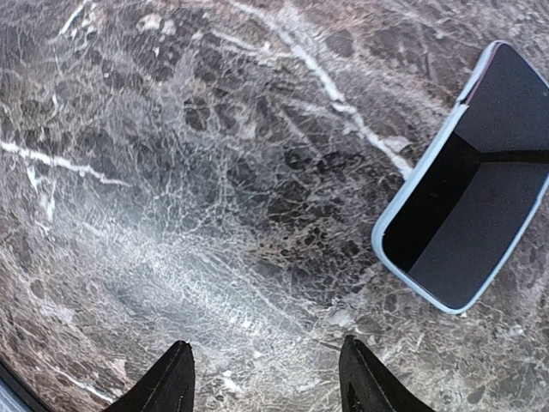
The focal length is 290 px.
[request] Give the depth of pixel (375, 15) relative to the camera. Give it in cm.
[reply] 13.0 centimetres
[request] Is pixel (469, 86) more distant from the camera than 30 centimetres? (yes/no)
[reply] No
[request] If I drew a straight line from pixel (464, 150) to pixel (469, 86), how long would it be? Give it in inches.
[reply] 1.4 inches
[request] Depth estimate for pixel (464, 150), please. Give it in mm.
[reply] 123 millimetres
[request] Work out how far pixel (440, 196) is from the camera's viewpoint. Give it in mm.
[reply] 127 millimetres
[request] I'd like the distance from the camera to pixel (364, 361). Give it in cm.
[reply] 7.6 centimetres
